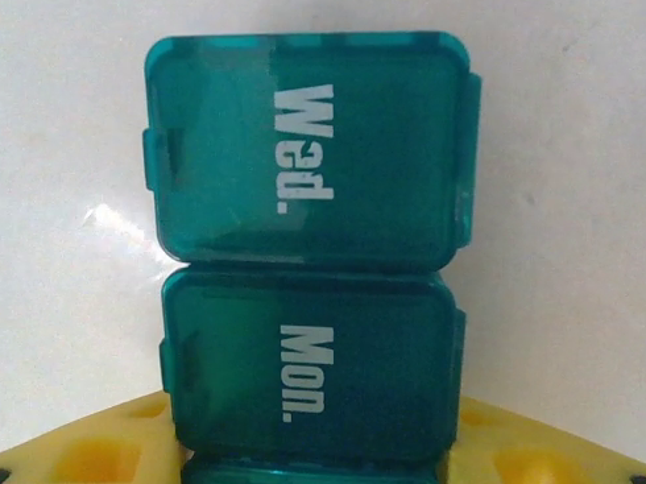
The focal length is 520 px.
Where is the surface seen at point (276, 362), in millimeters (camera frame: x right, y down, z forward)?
(-6, 16, 68)

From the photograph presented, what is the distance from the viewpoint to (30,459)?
2.60 inches

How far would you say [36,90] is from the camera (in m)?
0.095

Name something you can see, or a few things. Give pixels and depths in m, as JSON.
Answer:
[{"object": "teal pill organiser", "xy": [306, 244], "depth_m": 0.064}]

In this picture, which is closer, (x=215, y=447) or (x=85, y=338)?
(x=215, y=447)

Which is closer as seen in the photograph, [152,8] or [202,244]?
[202,244]

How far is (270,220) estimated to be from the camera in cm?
6.4

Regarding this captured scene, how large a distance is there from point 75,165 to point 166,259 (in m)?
0.025

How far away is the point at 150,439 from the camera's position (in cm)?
7.2

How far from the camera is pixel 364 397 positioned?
0.068 meters

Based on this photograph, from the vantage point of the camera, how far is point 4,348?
113 mm

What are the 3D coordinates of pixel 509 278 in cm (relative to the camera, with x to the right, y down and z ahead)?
(3.2, 0.6, 9.1)

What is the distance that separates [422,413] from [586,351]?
0.136 ft

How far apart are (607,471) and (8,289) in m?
0.113

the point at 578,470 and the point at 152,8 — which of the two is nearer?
the point at 578,470

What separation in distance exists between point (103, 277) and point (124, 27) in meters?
0.048

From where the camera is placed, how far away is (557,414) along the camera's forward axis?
97 millimetres

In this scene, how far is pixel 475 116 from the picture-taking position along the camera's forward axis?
0.198ft
